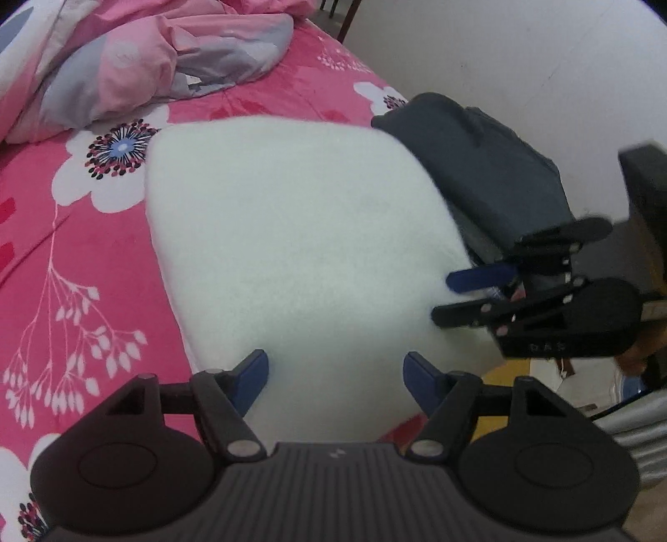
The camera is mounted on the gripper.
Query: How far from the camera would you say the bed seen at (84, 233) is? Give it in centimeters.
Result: 30.0 cm
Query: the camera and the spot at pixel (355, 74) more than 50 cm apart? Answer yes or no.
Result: Yes
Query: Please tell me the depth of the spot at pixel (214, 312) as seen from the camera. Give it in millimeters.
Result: 166 mm
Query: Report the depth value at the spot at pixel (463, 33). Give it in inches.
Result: 40.9 in
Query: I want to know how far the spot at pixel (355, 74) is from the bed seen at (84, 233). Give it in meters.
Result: 0.728 m
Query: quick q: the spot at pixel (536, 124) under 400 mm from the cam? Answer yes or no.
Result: No
